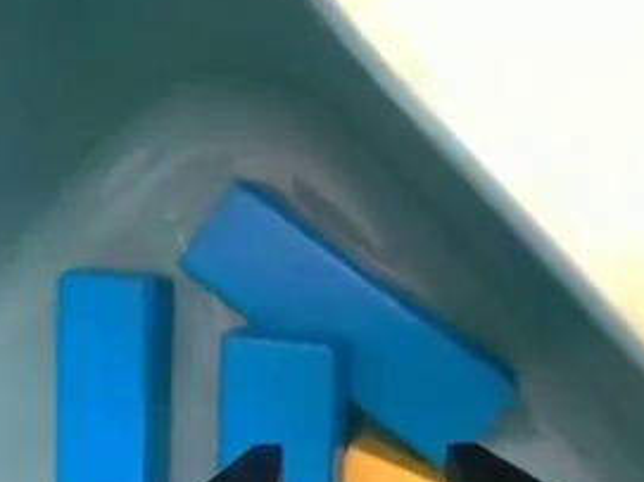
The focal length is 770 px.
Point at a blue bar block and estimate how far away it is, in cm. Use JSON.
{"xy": [112, 307], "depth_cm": 17.9}
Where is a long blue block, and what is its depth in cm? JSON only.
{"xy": [431, 385], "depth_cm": 16.2}
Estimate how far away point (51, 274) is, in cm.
19.9
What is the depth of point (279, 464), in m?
0.098
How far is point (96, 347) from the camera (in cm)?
18.1
